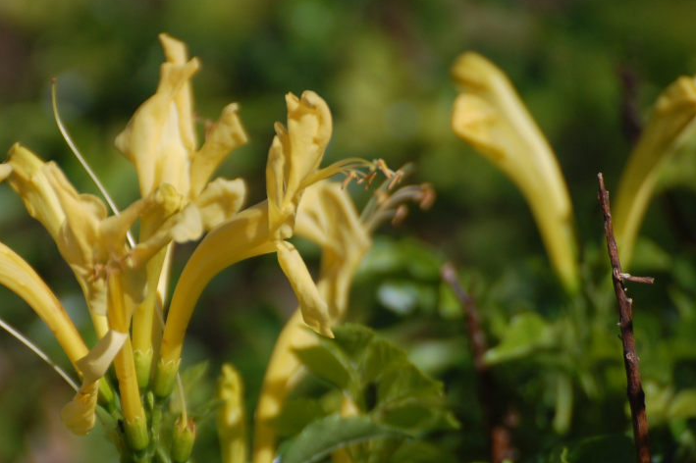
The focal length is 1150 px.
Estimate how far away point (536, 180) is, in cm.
22.8
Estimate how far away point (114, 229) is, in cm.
15.9
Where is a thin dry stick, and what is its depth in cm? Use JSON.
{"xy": [481, 372], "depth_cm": 21.1}
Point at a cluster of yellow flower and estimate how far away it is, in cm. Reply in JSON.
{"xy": [145, 250], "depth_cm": 16.1}
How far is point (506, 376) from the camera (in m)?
0.23
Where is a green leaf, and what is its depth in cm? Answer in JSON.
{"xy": [330, 440], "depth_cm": 17.8}
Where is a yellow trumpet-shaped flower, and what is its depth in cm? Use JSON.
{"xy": [260, 230], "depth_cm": 16.8}
